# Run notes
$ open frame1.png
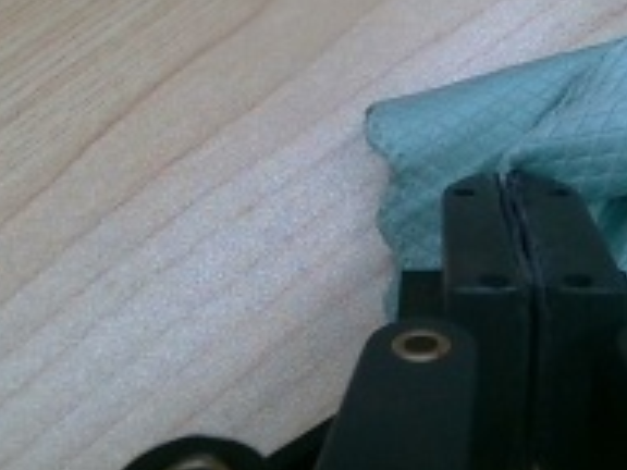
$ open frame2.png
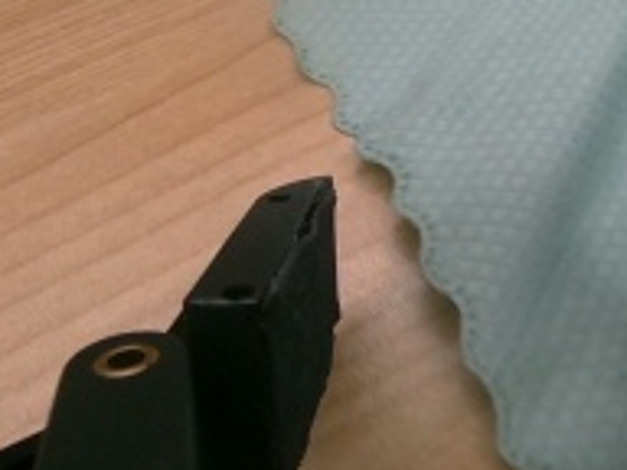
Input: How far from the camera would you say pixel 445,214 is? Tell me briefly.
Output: 119 mm from the camera.
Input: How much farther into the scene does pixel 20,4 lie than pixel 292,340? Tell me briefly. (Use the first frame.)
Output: Estimated 29 mm.
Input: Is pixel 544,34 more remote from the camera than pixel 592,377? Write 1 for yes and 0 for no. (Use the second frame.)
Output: 1
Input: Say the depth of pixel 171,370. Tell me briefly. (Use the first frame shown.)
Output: Close to 117 mm.
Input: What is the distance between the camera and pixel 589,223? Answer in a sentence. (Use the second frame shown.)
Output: Pixel 589,223 sits about 99 mm away.
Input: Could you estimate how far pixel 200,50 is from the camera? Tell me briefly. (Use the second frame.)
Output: 144 mm from the camera.
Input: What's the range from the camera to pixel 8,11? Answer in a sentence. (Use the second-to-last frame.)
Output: Its depth is about 144 mm.
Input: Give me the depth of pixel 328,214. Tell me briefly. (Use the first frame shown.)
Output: Around 119 mm.
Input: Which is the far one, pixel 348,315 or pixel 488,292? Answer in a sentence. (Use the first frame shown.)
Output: I think pixel 348,315.
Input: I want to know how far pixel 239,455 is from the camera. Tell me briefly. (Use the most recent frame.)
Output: Somewhere near 73 mm.
